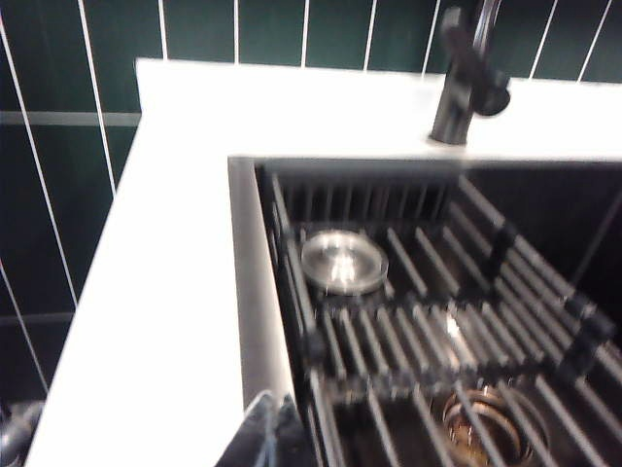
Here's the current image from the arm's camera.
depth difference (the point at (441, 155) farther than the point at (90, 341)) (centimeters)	25.2
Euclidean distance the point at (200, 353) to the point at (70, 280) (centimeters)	49.9
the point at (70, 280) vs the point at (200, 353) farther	point at (70, 280)
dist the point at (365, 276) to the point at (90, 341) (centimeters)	22.4
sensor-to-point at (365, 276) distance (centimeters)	38.4
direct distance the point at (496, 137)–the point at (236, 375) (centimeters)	48.3
